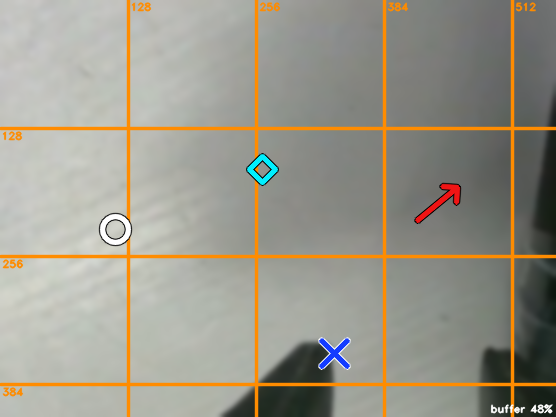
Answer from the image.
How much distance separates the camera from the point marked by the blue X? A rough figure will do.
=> around 183 millimetres
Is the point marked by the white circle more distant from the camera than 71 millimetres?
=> yes
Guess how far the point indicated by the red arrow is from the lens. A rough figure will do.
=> around 168 millimetres
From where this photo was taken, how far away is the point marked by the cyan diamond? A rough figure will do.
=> around 167 millimetres
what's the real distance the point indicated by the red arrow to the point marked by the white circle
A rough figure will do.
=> around 67 millimetres
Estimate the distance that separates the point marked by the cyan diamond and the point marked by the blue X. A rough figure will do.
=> around 44 millimetres
